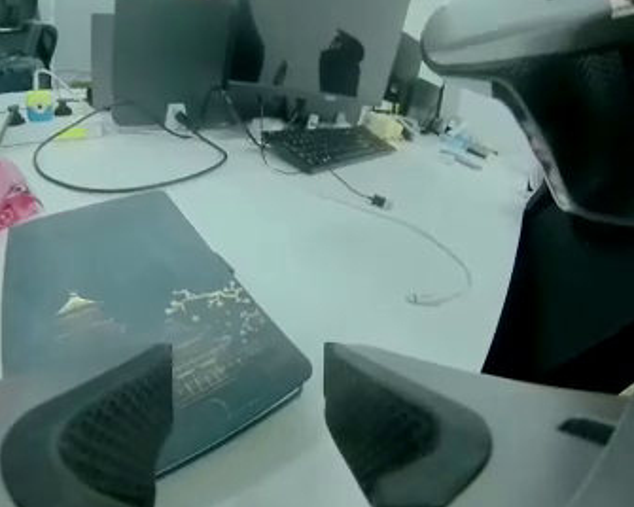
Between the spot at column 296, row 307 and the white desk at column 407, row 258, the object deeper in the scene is the white desk at column 407, row 258.
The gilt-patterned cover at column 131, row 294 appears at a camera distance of 15.1 cm.
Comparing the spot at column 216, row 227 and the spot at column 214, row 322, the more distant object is the spot at column 216, row 227.
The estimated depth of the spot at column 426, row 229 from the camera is 41.3 cm.
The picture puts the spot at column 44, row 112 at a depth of 29.6 cm.
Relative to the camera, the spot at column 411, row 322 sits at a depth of 25.0 cm.
